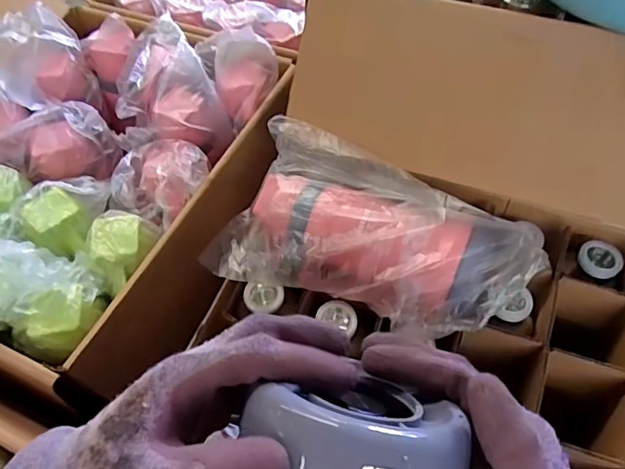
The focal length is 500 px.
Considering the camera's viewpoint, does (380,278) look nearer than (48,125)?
Yes

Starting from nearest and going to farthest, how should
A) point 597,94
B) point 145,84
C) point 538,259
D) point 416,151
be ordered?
point 538,259, point 597,94, point 416,151, point 145,84

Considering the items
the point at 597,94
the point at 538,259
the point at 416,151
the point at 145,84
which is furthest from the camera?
the point at 145,84

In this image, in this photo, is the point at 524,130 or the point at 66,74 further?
the point at 66,74

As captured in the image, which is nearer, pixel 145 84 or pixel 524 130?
pixel 524 130

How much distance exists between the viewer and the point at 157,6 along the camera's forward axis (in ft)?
3.06

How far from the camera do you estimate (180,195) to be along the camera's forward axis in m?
0.69

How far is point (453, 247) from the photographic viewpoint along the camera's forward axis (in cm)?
55.3

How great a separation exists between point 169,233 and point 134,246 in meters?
0.05

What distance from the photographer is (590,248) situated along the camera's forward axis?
2.223 feet

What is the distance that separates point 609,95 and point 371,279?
1.237 feet

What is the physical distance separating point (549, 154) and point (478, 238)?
0.667 feet

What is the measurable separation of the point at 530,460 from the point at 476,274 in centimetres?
37.5

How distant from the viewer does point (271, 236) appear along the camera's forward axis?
65.0cm

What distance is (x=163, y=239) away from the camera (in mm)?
652

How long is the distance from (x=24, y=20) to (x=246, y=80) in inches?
13.09

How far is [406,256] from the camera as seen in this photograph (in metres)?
0.57

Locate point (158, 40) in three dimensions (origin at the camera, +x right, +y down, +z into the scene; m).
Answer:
(-0.263, -0.330, 0.854)

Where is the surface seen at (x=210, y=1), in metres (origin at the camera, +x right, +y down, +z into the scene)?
(-0.191, -0.434, 0.936)

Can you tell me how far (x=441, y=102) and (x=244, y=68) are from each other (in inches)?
12.09

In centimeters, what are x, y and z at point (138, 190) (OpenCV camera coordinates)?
(-25.2, -6.4, 72.6)

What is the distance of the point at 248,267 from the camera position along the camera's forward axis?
656 millimetres

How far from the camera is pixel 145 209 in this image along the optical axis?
721 millimetres
